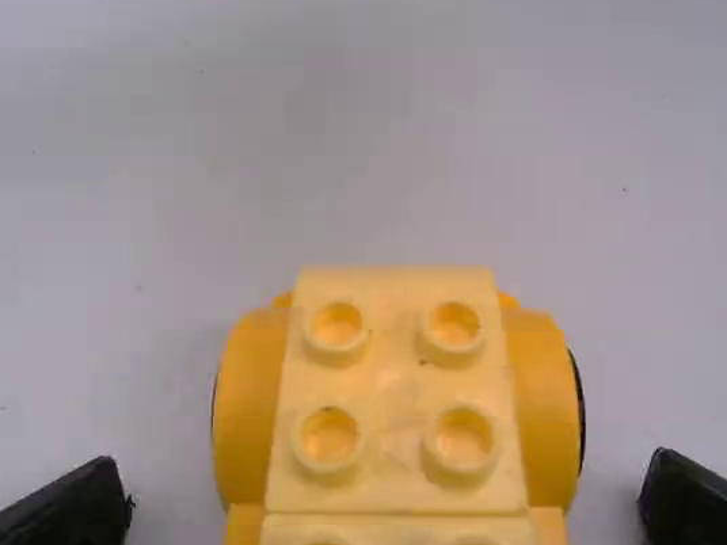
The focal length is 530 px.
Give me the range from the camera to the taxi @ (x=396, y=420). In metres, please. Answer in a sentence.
The camera sees the taxi @ (x=396, y=420) at a depth of 0.069 metres.

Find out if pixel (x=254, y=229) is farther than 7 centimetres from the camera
Yes.

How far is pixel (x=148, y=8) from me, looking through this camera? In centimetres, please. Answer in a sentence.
The depth of pixel (x=148, y=8) is 22.5 centimetres.

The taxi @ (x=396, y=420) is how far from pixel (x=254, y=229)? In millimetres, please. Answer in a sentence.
The actual distance between pixel (x=254, y=229) and the taxi @ (x=396, y=420) is close to 88 millimetres.

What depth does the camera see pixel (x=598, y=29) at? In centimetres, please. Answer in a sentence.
Pixel (x=598, y=29) is at a depth of 20.7 centimetres.

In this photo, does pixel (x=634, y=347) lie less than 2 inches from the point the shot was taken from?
No.

